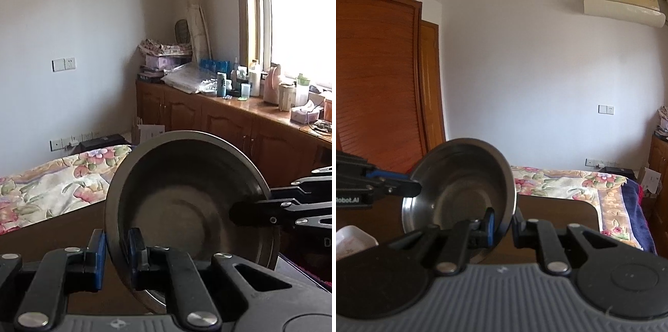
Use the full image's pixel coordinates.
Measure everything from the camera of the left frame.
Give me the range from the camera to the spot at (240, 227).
Looks like 7.8 in.

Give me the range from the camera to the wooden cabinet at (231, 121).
Looks like 58.5 in.

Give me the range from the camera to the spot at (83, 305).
Looks like 10.9 in.

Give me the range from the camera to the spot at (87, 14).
Looks like 68.0 in.

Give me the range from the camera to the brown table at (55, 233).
Looks like 14.8 in.

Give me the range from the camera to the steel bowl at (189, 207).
Looks like 7.8 in.

